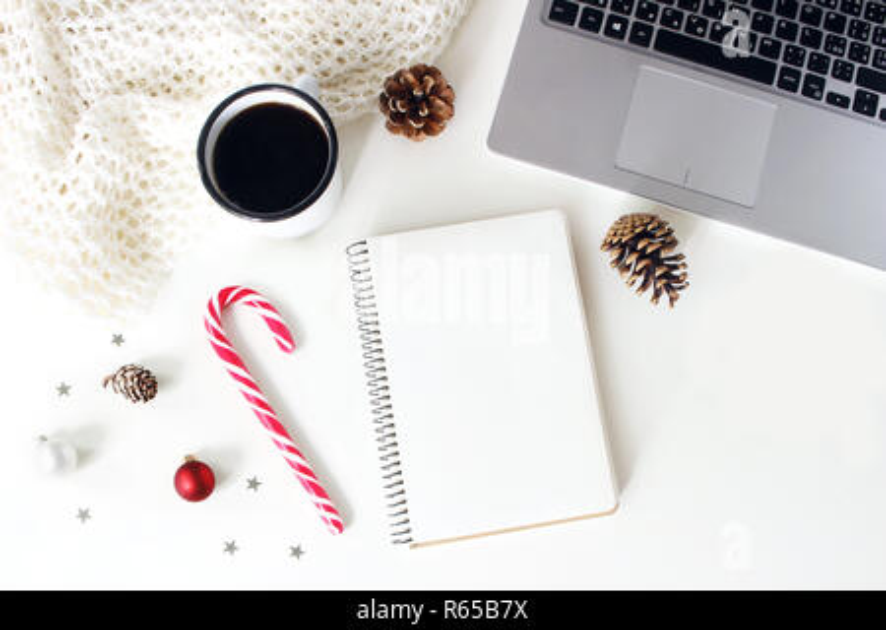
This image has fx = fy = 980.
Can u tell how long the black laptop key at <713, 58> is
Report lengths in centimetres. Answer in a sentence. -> The longest measurement of the black laptop key at <713, 58> is around 8.6 centimetres.
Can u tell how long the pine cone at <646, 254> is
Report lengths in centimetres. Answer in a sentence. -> The longest measurement of the pine cone at <646, 254> is around 6.6 centimetres.
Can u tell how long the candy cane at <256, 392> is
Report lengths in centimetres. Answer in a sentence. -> The longest measurement of the candy cane at <256, 392> is around 18.0 centimetres.
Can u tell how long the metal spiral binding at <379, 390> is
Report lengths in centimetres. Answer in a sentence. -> The longest measurement of the metal spiral binding at <379, 390> is around 21.0 centimetres.
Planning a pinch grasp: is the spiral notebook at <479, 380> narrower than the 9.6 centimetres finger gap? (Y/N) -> N
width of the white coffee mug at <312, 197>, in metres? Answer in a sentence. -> To fit around the white coffee mug at <312, 197>, the fingers should spread 0.088 metres.
